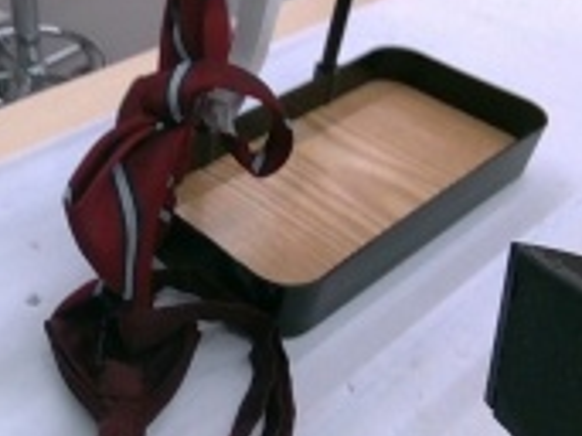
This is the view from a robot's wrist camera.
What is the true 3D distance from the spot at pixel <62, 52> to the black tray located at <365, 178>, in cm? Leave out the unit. 126.5
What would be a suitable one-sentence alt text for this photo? Dark red striped fabric hangs in loops beside a black tray with a wooden base on a white surface.
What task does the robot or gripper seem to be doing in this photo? It seems to be moving striped fabric into or out of a tray.
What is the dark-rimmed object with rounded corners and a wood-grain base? A shallow tray
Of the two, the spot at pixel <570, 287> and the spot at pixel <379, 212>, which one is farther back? spot at pixel <379, 212>
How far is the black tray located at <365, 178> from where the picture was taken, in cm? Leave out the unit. 36.8
